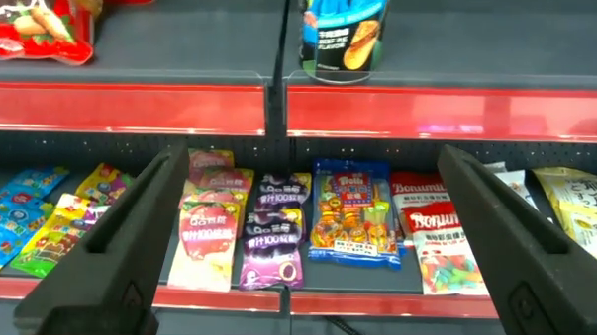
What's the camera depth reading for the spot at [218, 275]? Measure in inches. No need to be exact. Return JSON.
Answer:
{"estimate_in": 22}
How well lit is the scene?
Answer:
The scene is brightly lit, with some glare on the shelf edges and shiny packaging.
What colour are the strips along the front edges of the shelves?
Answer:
The strips are red.
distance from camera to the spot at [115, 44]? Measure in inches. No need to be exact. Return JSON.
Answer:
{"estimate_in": 12}
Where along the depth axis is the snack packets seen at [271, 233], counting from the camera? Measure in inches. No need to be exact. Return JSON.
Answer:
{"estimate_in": 24}
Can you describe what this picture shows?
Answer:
A gripper with two dark fingers faces store-style shelves holding a row of colourful snack and candy packets, with a can and another packet on the shelf above.
